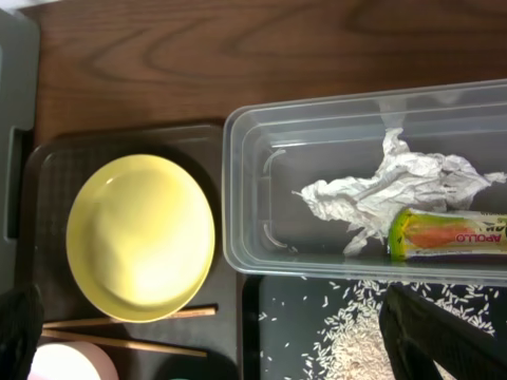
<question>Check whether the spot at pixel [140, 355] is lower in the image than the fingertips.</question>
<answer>yes</answer>
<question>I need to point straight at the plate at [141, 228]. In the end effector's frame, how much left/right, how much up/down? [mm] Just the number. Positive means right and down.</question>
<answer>[-80, 139]</answer>
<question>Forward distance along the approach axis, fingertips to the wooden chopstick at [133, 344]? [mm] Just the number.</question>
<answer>207</answer>
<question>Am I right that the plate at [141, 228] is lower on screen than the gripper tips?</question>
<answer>no</answer>
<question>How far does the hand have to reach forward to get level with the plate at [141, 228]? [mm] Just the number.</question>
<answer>275</answer>
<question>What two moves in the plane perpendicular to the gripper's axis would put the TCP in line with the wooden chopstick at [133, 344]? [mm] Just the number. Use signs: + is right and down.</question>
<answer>[-85, 251]</answer>
